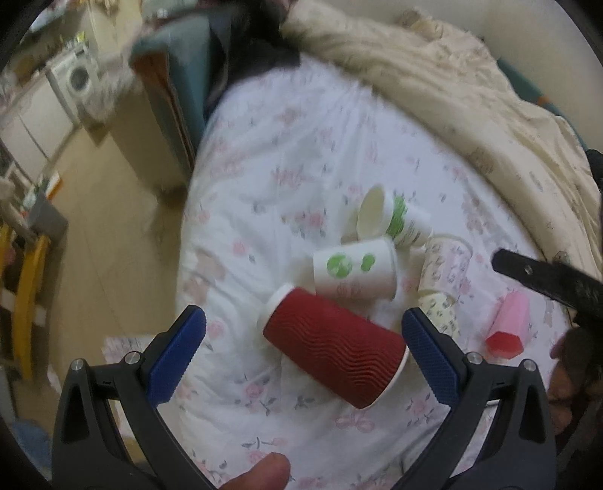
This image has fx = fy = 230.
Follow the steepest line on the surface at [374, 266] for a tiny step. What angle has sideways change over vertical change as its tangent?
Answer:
69°
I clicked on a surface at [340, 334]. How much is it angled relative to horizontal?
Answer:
19°
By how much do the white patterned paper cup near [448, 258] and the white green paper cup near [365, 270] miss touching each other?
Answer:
4.8 centimetres
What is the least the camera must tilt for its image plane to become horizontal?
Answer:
25°
